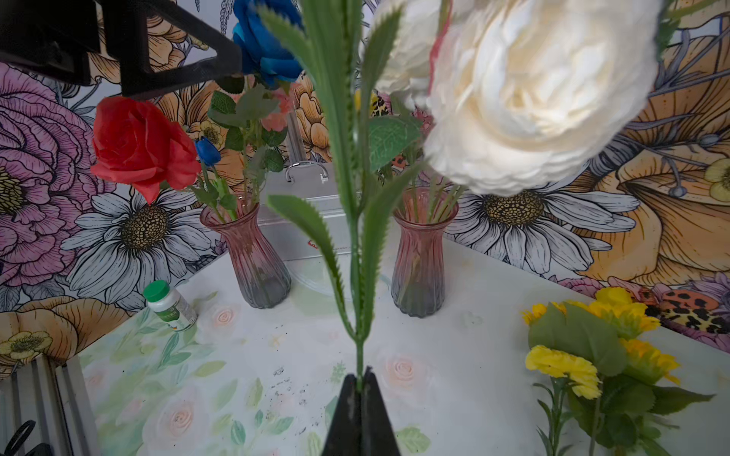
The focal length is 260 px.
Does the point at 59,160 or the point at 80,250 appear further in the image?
the point at 80,250

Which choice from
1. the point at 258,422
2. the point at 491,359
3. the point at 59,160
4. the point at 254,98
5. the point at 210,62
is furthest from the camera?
the point at 59,160

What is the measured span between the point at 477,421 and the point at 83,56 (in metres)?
0.527

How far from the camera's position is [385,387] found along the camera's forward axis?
41.1 centimetres

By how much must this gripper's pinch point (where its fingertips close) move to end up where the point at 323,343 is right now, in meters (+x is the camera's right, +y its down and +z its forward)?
(-0.065, 0.132, 0.379)

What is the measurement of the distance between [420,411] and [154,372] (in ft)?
1.565

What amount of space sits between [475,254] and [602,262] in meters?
0.213

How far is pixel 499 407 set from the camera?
1.231 ft

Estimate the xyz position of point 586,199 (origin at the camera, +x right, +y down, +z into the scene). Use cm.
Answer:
(37.5, -5.9, 41.9)

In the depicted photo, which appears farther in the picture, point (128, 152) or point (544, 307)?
point (544, 307)

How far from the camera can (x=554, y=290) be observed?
503 mm

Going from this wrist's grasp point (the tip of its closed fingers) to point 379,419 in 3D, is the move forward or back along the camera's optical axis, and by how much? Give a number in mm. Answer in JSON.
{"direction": "back", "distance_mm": 24}

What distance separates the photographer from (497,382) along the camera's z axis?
15.72 inches

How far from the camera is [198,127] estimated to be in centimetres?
61.0

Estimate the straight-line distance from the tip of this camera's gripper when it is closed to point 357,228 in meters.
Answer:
0.055

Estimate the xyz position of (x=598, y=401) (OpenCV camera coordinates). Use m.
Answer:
(0.307, 0.193, 0.325)

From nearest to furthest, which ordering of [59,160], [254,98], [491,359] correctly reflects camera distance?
1. [254,98]
2. [491,359]
3. [59,160]

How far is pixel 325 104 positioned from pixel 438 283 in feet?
1.367

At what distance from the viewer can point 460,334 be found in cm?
46.0

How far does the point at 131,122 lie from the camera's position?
0.215 meters

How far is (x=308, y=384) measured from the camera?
1.398 ft

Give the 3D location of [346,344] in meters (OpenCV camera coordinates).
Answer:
(-0.020, 0.181, 0.468)

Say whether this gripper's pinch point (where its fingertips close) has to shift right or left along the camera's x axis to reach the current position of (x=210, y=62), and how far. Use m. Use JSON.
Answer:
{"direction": "left", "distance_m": 0.097}

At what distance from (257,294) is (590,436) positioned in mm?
541

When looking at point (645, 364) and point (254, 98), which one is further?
point (645, 364)

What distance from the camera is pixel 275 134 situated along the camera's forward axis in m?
0.377

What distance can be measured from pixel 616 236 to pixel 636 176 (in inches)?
3.88
